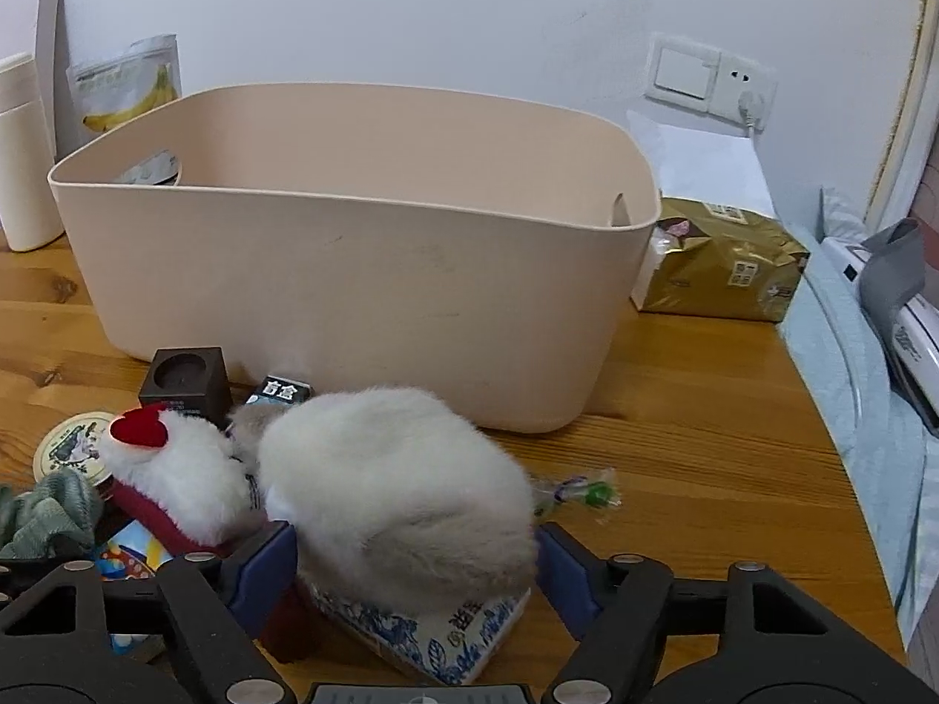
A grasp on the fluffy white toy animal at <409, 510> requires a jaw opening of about 71 mm.
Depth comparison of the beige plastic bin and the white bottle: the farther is the white bottle.
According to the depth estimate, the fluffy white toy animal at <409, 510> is 133 mm from the camera.
